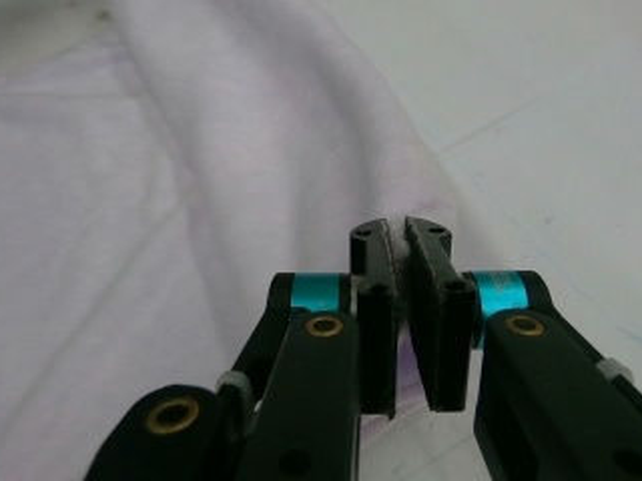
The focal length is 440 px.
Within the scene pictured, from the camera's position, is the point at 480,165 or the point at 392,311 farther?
the point at 480,165

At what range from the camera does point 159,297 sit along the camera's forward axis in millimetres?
206

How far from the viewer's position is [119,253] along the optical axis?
22.7 centimetres

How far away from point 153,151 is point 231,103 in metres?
0.06

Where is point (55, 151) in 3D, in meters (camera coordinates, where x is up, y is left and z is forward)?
(0.057, 0.168, 0.286)

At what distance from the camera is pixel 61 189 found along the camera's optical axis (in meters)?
0.27

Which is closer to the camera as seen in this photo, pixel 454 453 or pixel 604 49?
pixel 454 453

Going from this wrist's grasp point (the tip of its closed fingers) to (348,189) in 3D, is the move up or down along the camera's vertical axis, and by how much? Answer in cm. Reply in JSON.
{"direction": "up", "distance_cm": 2.7}

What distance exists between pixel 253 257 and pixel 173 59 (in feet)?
0.51

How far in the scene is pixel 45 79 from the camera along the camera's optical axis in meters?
0.34

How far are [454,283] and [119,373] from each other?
0.541 ft

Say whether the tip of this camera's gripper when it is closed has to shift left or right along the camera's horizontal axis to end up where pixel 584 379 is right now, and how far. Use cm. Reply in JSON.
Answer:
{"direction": "right", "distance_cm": 1.8}

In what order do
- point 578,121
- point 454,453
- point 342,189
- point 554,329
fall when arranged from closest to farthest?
point 554,329, point 454,453, point 342,189, point 578,121

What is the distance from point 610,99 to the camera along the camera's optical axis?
202mm

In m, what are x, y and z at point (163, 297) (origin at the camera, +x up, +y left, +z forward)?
(-0.026, 0.072, 0.206)

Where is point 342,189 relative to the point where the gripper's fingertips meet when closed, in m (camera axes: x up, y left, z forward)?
(0.027, 0.008, 0.067)

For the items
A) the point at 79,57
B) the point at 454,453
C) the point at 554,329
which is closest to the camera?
the point at 554,329

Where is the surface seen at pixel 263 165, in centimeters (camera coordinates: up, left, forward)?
(3.7, 2.8, 21.7)

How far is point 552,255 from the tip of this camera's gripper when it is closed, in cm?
9.7

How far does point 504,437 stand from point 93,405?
7.00 inches

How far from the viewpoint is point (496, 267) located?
6.83 inches

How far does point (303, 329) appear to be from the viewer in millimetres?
71

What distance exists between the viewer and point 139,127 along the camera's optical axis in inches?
10.97

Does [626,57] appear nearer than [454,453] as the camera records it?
No

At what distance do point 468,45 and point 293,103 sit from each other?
11.0cm

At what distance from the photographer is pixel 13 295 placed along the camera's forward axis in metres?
0.23

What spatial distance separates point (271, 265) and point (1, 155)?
22.5cm
